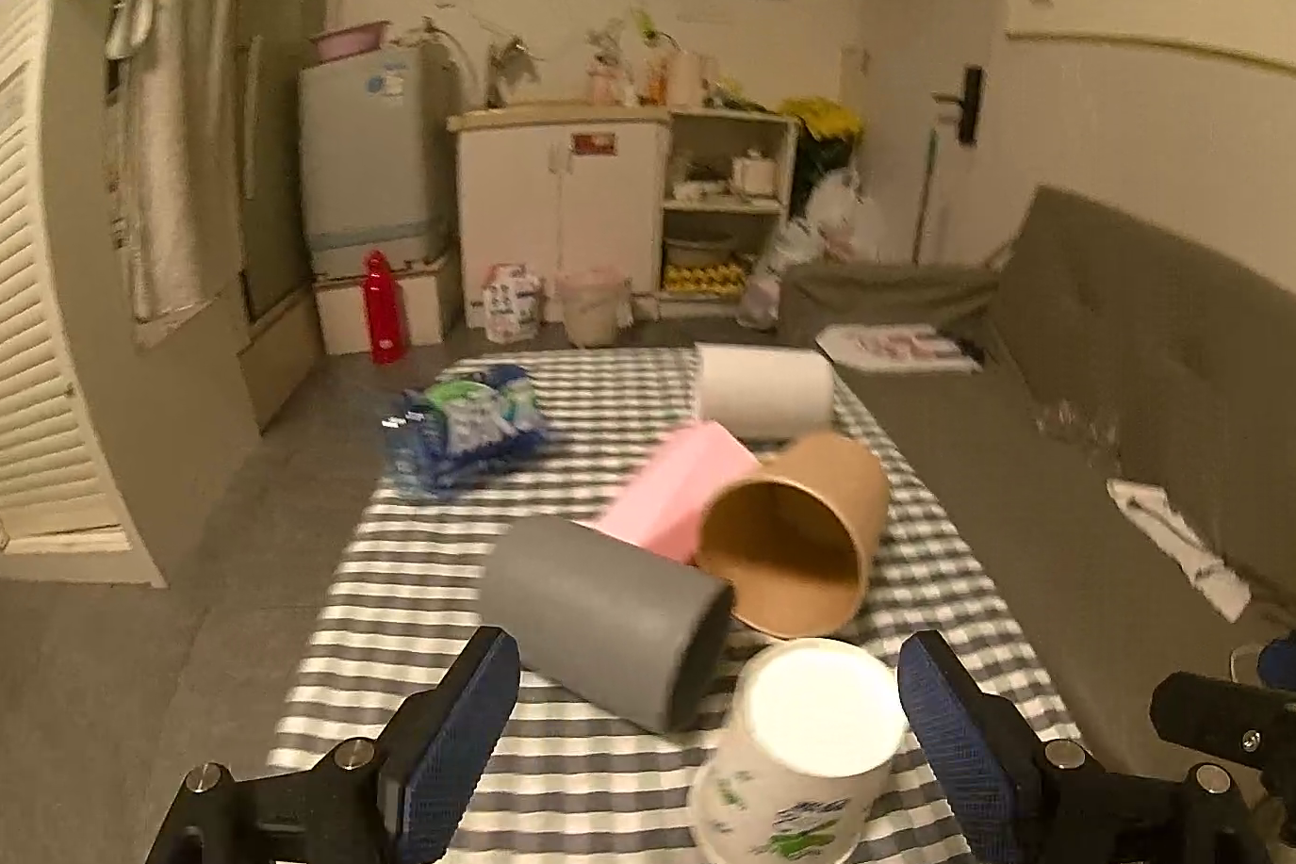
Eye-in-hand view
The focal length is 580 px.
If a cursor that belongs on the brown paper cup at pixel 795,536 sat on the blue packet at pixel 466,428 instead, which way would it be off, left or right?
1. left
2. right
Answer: 1
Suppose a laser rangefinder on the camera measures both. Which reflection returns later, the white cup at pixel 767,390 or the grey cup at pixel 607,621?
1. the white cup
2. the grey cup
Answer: 1
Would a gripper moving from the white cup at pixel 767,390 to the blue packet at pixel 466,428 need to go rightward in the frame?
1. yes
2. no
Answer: 2
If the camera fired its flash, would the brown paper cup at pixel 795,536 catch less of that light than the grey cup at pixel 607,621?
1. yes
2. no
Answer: 1
